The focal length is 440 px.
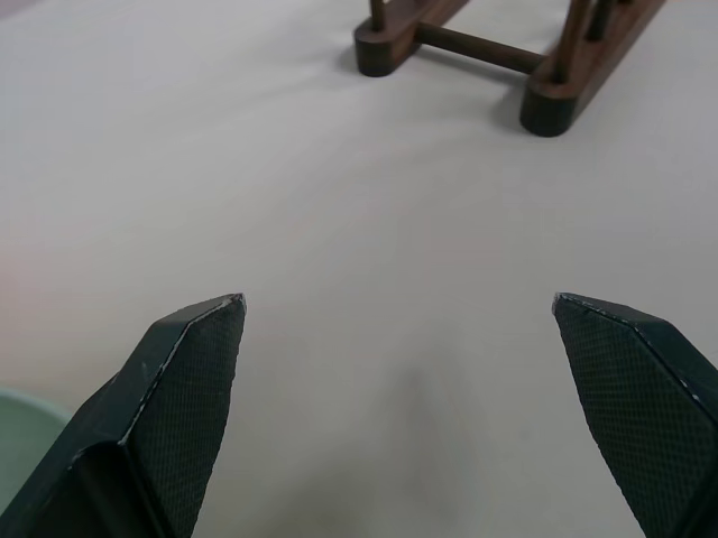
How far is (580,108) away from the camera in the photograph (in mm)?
199

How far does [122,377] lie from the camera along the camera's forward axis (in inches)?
2.51

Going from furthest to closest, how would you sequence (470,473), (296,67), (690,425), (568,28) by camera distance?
(296,67) → (568,28) → (470,473) → (690,425)

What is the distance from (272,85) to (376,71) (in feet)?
0.192

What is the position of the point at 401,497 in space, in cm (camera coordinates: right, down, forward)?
(1.0, 5.7, 11.0)

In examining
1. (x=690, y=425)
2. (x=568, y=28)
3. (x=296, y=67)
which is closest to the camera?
(x=690, y=425)

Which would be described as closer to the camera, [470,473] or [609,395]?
[609,395]

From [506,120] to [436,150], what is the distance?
39 millimetres

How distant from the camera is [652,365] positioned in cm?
6.9

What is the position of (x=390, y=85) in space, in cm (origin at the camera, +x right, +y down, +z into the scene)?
(1.7, -9.9, 23.5)

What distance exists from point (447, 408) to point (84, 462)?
0.314ft

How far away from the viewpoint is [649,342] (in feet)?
0.231

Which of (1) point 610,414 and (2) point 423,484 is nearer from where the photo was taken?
(1) point 610,414

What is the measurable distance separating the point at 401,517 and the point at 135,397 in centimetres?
7.4

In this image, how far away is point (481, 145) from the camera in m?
0.201

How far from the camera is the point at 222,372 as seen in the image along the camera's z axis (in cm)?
8.6

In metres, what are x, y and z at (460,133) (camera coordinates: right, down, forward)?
(0.047, -0.064, 0.207)

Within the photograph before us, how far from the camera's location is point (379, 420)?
0.126 meters

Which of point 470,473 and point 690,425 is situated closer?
point 690,425

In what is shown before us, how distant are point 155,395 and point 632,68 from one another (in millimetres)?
257

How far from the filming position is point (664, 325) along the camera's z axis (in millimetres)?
74

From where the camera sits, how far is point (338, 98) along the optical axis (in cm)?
23.3

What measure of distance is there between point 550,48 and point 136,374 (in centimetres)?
25.7
